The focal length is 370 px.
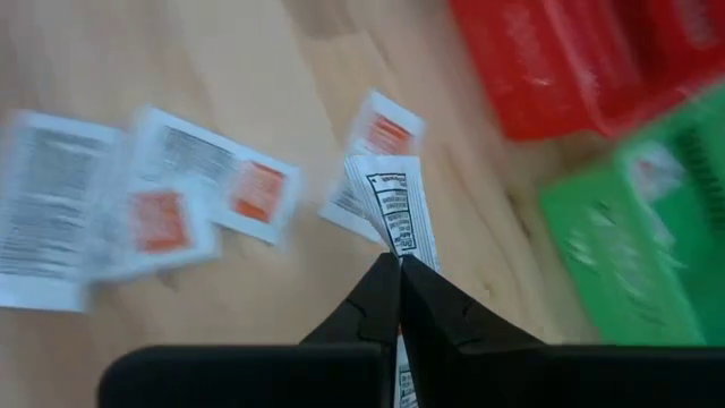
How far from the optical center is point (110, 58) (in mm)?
135

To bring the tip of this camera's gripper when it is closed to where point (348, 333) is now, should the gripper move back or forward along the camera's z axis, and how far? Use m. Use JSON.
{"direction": "back", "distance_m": 0.048}

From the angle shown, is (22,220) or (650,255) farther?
(650,255)

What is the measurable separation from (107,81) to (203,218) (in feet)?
0.199

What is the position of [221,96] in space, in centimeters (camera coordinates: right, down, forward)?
(-5.7, -4.4, 14.8)

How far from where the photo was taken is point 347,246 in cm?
15.9

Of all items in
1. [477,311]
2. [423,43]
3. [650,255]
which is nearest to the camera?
[477,311]

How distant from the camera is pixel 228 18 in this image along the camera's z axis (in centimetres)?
15.3

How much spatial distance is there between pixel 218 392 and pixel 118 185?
0.122m

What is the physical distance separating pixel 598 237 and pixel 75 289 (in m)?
0.219

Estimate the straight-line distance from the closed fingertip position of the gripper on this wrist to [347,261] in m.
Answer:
0.052

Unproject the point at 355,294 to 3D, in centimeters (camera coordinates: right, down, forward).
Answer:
(-0.2, 1.9, 7.9)

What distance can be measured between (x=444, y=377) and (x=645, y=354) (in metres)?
0.036

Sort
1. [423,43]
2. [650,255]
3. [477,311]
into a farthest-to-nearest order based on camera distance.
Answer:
1. [423,43]
2. [650,255]
3. [477,311]

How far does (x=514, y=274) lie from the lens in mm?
190

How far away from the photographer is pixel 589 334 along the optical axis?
20.3cm

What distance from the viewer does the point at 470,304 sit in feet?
0.241

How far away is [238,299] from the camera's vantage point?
14.0cm

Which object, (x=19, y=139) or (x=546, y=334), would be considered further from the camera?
(x=546, y=334)

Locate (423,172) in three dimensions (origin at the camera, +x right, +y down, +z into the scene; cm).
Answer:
(2.9, -1.6, 17.8)

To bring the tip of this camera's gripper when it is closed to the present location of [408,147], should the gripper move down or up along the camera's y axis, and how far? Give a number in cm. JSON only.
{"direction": "up", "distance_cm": 4.6}

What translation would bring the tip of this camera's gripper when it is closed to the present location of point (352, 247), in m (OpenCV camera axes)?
(-0.015, 0.000, 0.051)

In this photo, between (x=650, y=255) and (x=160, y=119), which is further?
(x=650, y=255)

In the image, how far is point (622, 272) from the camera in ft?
0.571

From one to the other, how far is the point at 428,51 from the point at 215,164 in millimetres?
120

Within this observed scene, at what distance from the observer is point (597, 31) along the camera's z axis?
0.779ft

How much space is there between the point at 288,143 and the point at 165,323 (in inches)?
3.25
